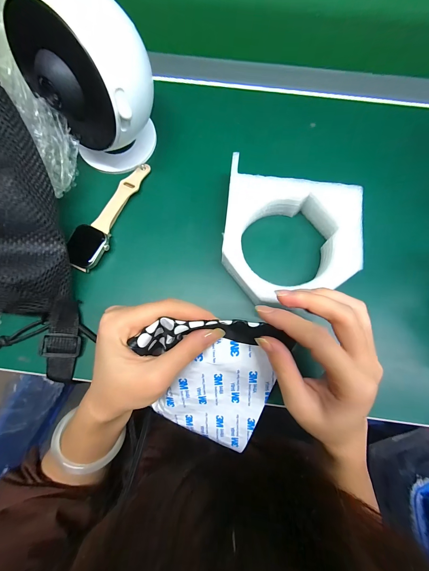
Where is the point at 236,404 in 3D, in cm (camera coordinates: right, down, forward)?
(1.9, 10.1, 20.2)

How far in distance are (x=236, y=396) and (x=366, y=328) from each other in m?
0.112

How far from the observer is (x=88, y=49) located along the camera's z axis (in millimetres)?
176

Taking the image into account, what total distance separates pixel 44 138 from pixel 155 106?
4.86 inches

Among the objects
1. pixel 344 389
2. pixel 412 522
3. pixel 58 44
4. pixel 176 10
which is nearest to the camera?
pixel 344 389

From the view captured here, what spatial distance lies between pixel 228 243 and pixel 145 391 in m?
0.136

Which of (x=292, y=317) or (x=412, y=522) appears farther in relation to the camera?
(x=412, y=522)

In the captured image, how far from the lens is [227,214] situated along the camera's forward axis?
22.7 cm

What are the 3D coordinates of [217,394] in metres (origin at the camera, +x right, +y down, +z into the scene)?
(0.003, 0.090, 0.198)

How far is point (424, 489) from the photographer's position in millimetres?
332

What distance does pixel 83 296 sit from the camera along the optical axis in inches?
9.78

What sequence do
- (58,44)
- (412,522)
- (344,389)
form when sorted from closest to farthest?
(344,389), (58,44), (412,522)

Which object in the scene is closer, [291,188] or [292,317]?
[292,317]

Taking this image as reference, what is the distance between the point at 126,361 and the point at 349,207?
0.732ft

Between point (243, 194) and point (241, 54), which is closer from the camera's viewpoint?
point (243, 194)

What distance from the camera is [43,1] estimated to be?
166 mm

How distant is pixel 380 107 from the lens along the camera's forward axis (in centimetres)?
31.6

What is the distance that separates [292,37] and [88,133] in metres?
0.721

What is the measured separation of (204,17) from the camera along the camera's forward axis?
70.4 cm

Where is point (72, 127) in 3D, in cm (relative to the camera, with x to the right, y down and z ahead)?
(-12.8, -14.2, 23.2)

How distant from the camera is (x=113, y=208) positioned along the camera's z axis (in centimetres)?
26.1

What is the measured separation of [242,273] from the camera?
0.697 feet

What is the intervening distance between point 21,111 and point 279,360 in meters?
0.303
